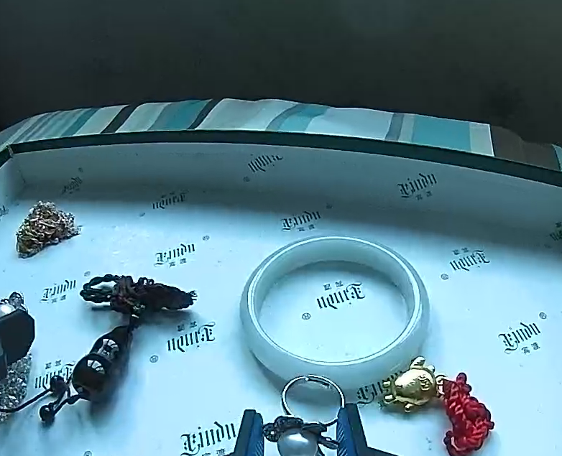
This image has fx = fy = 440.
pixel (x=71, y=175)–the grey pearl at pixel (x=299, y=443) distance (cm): 21.9
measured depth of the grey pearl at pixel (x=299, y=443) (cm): 10.5
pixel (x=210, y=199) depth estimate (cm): 22.9
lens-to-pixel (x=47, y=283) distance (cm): 19.7
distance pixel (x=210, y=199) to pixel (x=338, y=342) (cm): 11.0
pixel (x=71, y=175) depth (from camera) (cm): 25.1
